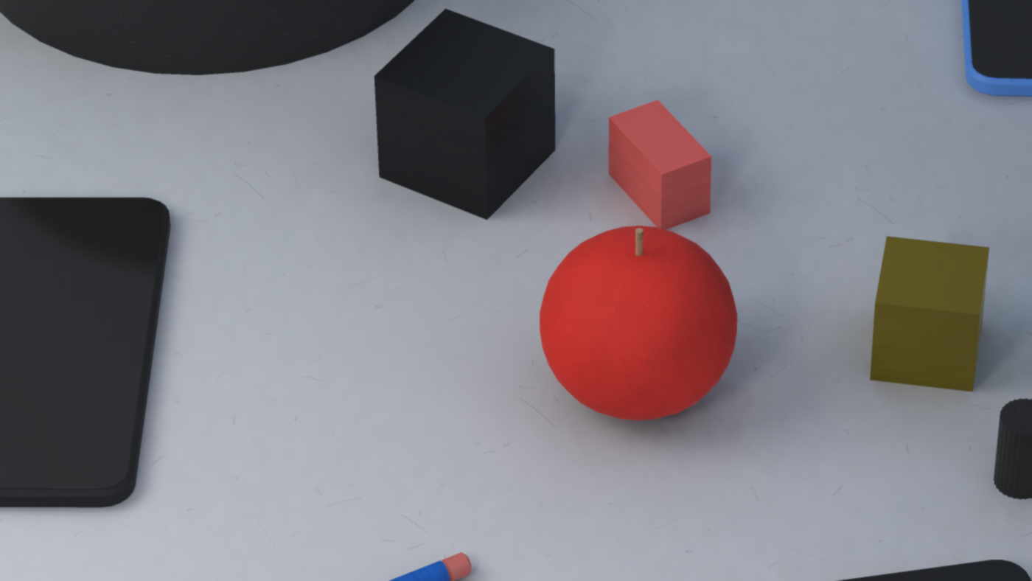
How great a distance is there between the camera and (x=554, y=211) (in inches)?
52.96

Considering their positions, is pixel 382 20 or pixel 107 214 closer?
pixel 107 214

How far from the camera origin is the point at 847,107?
4.556ft

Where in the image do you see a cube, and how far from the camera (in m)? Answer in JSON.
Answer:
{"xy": [466, 113], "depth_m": 1.315}

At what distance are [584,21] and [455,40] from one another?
3.91 inches

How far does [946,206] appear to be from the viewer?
134.4 cm

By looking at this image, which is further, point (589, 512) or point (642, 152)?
point (642, 152)

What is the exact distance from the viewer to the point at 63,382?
126.7 centimetres

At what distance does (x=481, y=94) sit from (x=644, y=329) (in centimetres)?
14.2

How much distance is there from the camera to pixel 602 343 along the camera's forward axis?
122.2 centimetres

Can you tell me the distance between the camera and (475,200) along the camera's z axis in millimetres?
1339

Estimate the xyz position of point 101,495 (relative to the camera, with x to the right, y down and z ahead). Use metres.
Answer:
(-0.137, 0.068, 1.228)

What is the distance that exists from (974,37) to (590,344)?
0.857 ft

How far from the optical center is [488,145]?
1.321 m

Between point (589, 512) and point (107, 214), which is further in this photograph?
point (107, 214)

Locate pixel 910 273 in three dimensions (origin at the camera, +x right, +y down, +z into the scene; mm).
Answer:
(134, -6, 1263)

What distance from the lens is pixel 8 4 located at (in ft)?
4.690

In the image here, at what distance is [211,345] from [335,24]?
174mm
